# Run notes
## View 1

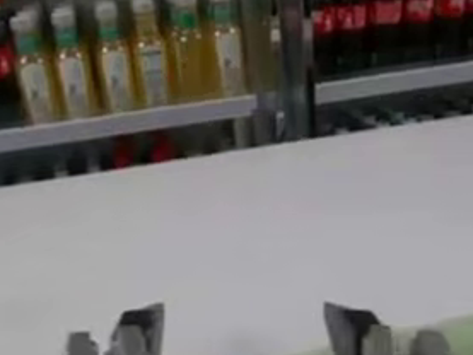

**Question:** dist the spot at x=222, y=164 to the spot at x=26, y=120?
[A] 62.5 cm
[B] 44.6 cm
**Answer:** A

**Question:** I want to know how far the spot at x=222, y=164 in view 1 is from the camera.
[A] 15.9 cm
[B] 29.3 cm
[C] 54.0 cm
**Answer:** C

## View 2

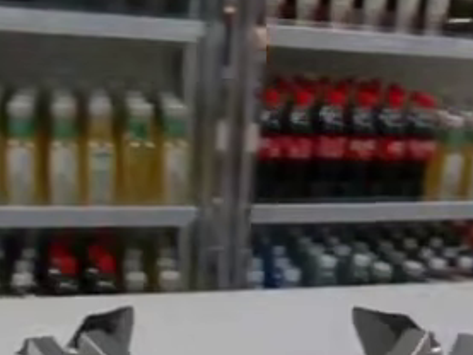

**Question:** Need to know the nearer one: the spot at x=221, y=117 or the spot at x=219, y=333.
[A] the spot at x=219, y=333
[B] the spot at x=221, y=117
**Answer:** A

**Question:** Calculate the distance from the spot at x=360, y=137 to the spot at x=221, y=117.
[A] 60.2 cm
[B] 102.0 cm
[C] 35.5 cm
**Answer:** C

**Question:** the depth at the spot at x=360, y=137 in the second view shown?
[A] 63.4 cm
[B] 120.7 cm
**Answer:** B

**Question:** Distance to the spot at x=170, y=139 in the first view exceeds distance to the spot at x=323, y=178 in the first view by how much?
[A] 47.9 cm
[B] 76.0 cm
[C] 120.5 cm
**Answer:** B

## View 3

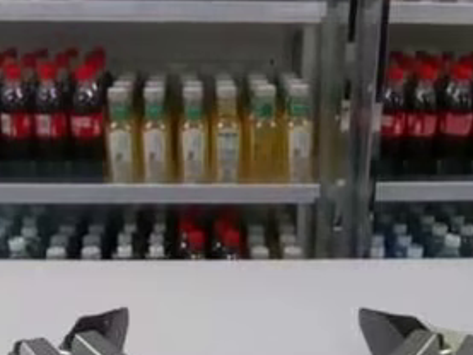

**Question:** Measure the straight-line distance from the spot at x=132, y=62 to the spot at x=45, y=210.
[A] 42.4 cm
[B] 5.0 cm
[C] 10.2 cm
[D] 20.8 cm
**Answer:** A

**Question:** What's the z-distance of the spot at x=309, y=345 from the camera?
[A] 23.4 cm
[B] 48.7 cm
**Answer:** B

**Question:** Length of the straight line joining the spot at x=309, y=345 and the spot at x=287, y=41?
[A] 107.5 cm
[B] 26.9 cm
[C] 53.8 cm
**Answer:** A

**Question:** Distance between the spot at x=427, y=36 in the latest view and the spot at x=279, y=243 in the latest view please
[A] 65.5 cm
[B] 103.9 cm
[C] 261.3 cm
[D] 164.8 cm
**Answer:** A

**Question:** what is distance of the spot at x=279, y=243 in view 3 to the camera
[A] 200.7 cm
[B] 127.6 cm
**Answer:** B

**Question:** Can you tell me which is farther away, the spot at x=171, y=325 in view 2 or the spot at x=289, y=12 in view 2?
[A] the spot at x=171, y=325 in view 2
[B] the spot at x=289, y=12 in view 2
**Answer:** B

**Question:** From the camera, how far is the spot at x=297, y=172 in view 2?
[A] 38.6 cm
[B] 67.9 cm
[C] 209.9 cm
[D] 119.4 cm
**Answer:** D

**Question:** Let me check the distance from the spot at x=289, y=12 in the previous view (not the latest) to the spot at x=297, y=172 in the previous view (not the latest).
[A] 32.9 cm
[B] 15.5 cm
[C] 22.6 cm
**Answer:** A

